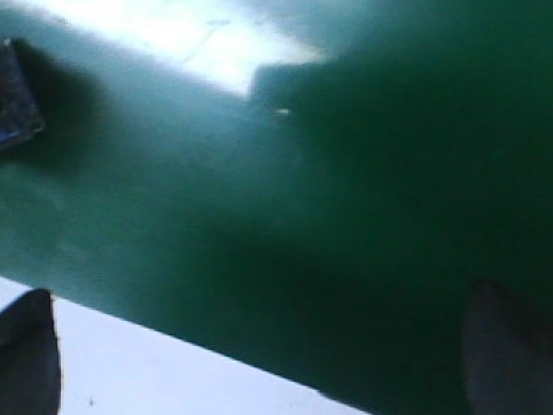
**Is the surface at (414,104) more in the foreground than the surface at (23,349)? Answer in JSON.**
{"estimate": false}

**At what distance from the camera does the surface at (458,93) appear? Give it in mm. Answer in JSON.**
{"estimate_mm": 201}

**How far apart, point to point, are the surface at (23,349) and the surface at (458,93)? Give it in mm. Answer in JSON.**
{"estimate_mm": 151}

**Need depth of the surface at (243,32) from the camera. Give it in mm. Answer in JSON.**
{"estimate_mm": 201}

